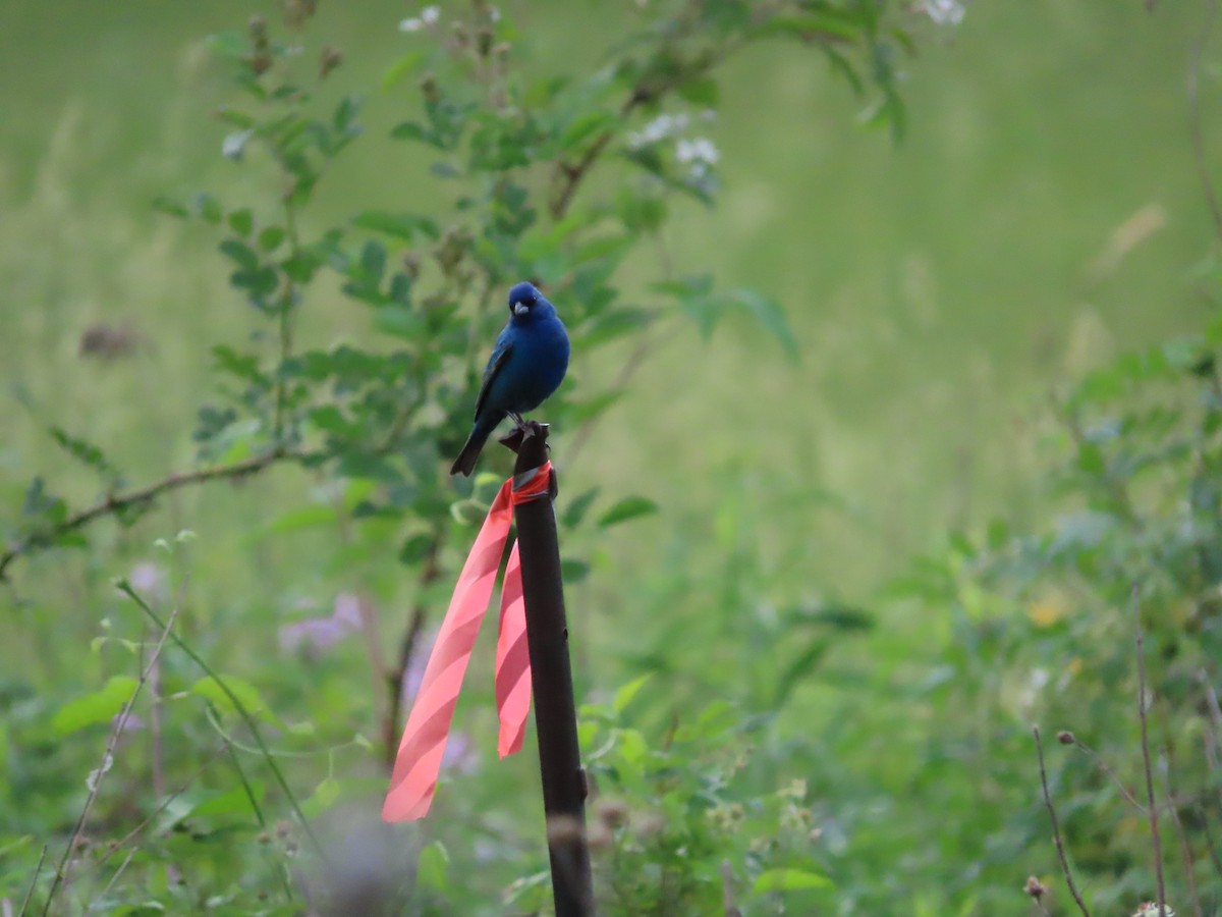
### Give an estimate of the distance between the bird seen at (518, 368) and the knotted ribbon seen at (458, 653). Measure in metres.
approx 0.21 m

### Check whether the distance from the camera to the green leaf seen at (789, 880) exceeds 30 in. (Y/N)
Y

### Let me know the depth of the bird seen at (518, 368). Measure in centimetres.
I'd say 138 cm.

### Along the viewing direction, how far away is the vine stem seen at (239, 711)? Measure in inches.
I'd estimate 54 in.

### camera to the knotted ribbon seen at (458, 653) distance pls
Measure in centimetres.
It's 129 cm away.

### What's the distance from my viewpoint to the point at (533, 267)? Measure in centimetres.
Estimated at 174 cm.

